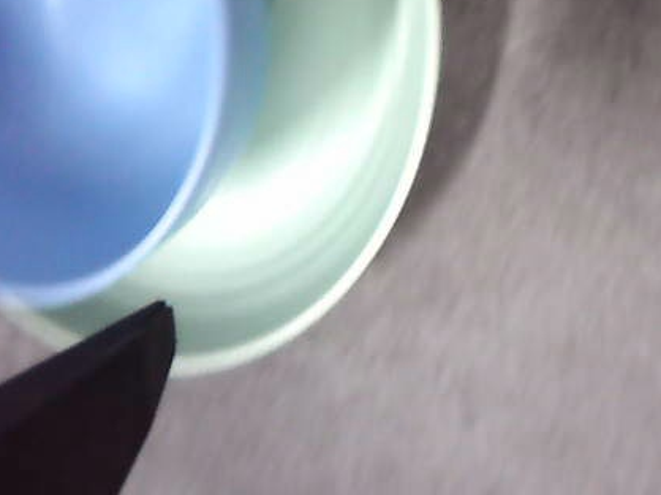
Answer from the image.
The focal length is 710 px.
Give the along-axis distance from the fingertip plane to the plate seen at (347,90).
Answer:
around 0.102 metres
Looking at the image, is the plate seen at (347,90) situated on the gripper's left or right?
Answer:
left
